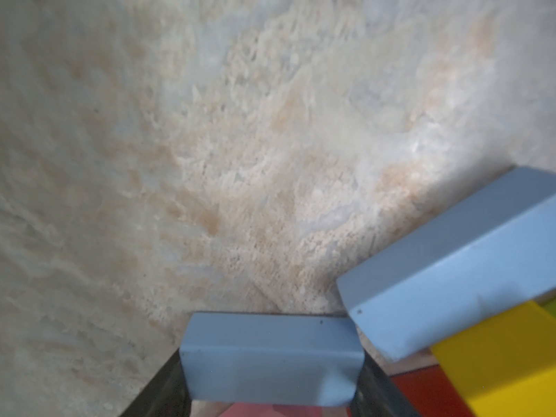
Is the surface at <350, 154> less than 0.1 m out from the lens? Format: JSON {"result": true}
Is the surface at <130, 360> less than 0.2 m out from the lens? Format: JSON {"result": true}
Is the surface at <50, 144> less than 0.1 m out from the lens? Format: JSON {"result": true}
